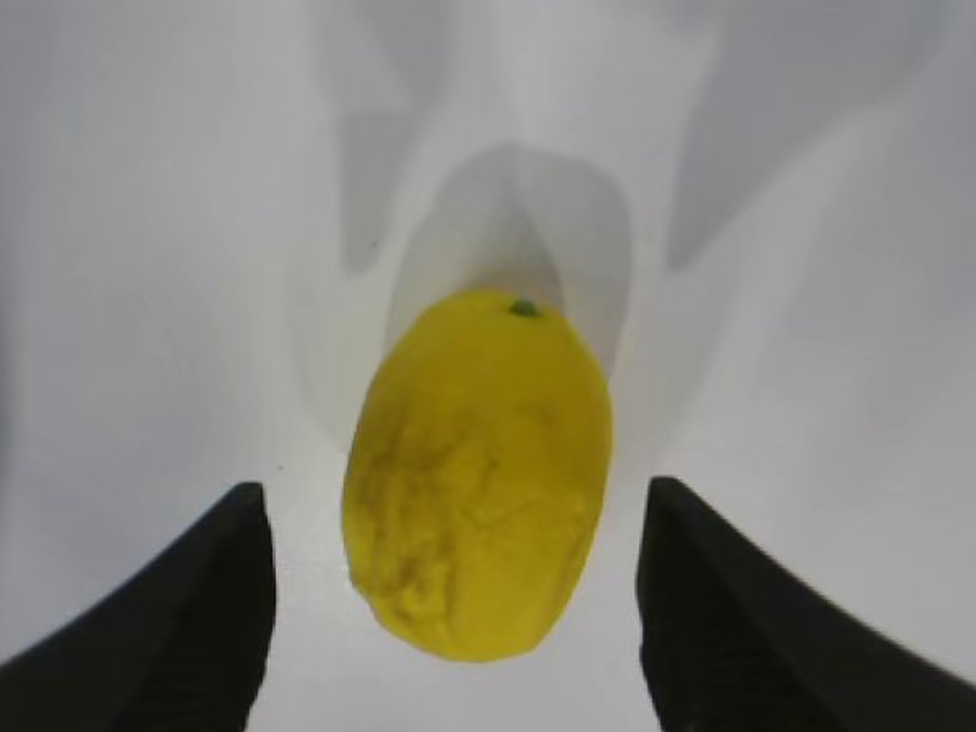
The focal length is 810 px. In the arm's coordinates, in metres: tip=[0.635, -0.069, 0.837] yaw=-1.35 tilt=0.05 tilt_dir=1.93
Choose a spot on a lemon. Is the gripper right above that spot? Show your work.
Lemon: pixel (483, 481)
Spot straight below the gripper: (453, 506)
Offset right in the picture ≈ 0.004 m
Offset up in the picture ≈ 0.004 m
Picture right, in the arm's axes = (cos(yaw), sin(yaw)) = (cos(-1.35), sin(-1.35)) = (0.219, -0.976)
Picture up, in the arm's axes = (-sin(yaw), cos(yaw)) = (0.976, 0.219)
Move = offset right × picture right + offset up × picture up = 0.004 × (0.219, -0.976) + 0.004 × (0.976, 0.219) = (0.005, -0.003) m
New position = tip + move = (0.635, -0.069) + (0.005, -0.003) = (0.640, -0.072) m
Distance to move = √(0.005² + (-0.003)²) = 0.006 m
Lined up (within 0.02 m)? 0.006 < 0.02, so yes
